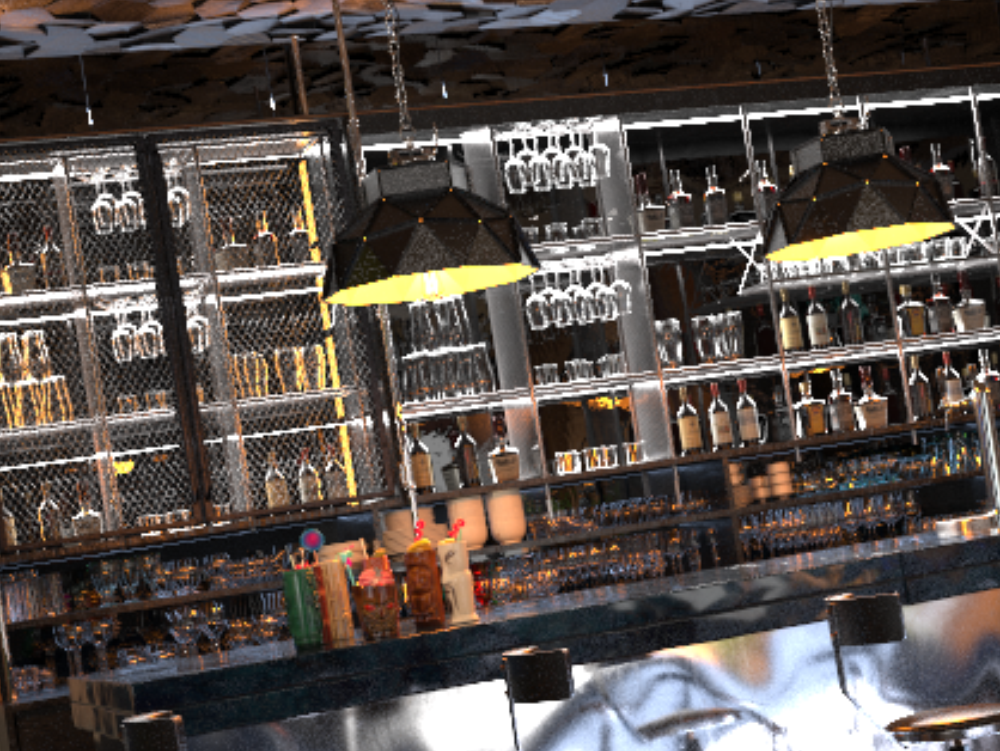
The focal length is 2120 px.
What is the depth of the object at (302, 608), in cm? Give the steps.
Edges: (297, 553), (308, 650)
True size ≈ 24.0 cm
Size in pixels = √((308 - 297)² + (650 - 553)²) = 98 px
Distance = focal length · true size / size in pixels = 2120 · 24.0 / 98 = 519.2 cm
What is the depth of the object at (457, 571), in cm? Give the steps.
Edges: (458, 519), (472, 623)
True size ≈ 26.8 cm
Size in pixels = √((472 - 458)² + (623 - 519)²) = 105 px
Distance = focal length · true size / size in pixels = 2120 · 26.8 / 105 = 541.1 cm
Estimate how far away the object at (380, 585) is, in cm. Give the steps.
Edges: (374, 541), (385, 637)
True size ≈ 25.5 cm
Size in pixels = √((385 - 374)² + (637 - 541)²) = 97 px
Distance = focal length · true size / size in pixels = 2120 · 25.5 / 97 = 557.3 cm
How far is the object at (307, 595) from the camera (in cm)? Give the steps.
Edges: (300, 551), (307, 650)
True size ≈ 25.3 cm
Size in pixels = √((307 - 300)² + (650 - 551)²) = 99 px
Distance = focal length · true size / size in pixels = 2120 · 25.3 / 99 = 541.8 cm
